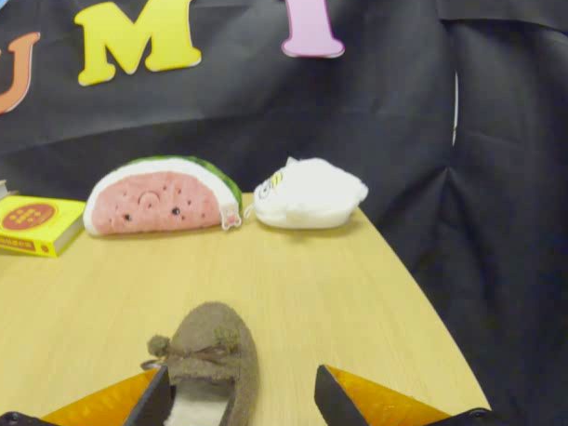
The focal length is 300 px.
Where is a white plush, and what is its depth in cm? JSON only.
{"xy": [310, 196], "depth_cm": 48.5}
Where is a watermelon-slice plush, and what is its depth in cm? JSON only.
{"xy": [169, 192], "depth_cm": 50.5}
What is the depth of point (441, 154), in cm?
73.3
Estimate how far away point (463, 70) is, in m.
0.54
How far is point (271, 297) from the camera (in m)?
0.38
